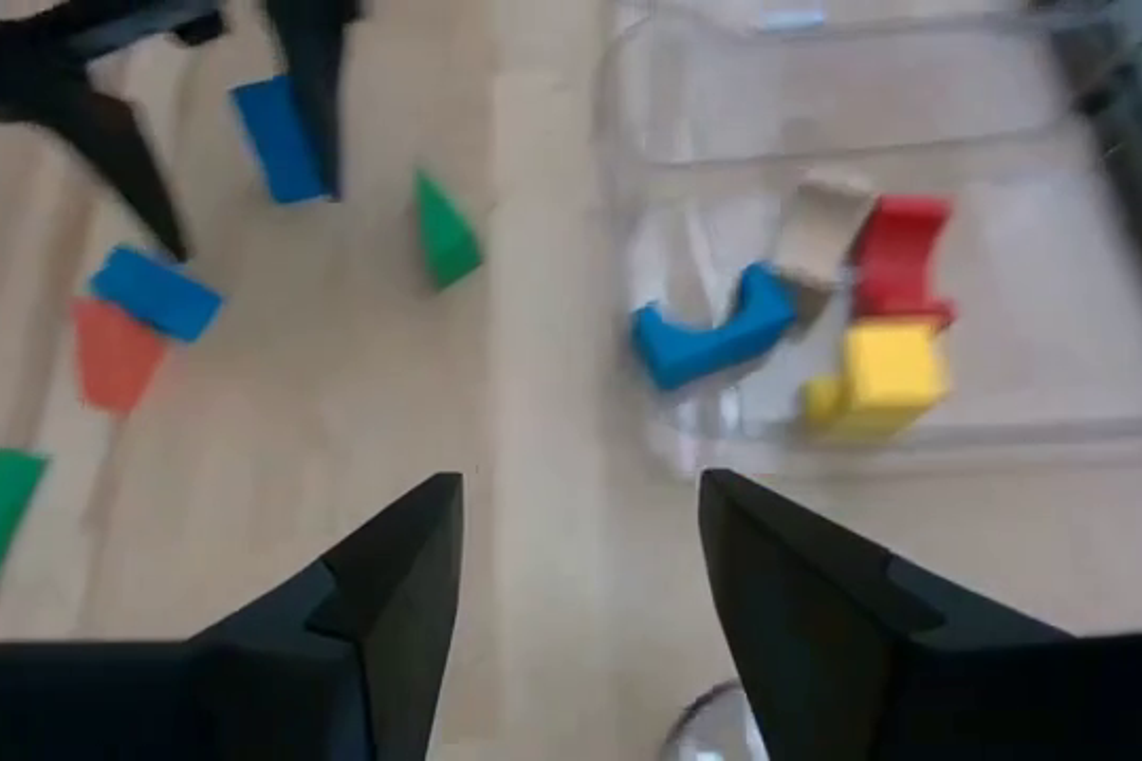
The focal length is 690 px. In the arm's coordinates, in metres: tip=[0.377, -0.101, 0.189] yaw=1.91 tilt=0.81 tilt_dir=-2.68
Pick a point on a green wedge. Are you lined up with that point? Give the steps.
Green wedge: pixel (447, 229)
Spot straight below the gripper: (600, 625)
Offset right in the picture: about -0.064 m
Offset up in the picture: about 0.175 m
Picture right, in the arm's axes = (cos(yaw), sin(yaw)) = (cos(1.91), sin(1.91)) = (-0.333, 0.943)
Picture up, in the arm's axes = (-sin(yaw), cos(yaw)) = (-0.943, -0.333)
Move = offset right * picture right + offset up * picture up = -0.064 * (-0.333, 0.943) + 0.175 * (-0.943, -0.333) = (-0.144, -0.119) m
Goal = tip + move = (0.377, -0.101) + (-0.144, -0.119) = (0.233, -0.220) m
Length of the move = sqrt((-0.144)^2 + (-0.119)^2) = 0.187 m
Lined up (within 0.02 m)? 0.187 >= 0.02, so no
